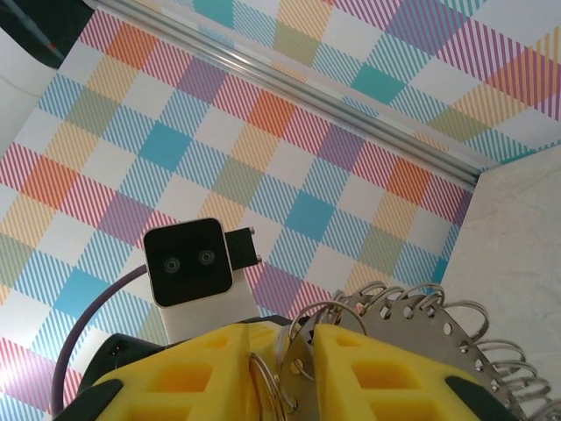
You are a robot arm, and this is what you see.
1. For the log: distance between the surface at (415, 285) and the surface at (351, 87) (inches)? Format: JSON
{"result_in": 17.7}
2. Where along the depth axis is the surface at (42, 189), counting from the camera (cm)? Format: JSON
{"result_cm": 71.1}
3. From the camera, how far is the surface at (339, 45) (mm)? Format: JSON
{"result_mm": 607}
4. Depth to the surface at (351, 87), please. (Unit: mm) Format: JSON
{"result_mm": 707}
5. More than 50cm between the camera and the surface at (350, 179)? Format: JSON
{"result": true}
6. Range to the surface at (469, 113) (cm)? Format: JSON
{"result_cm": 62.1}
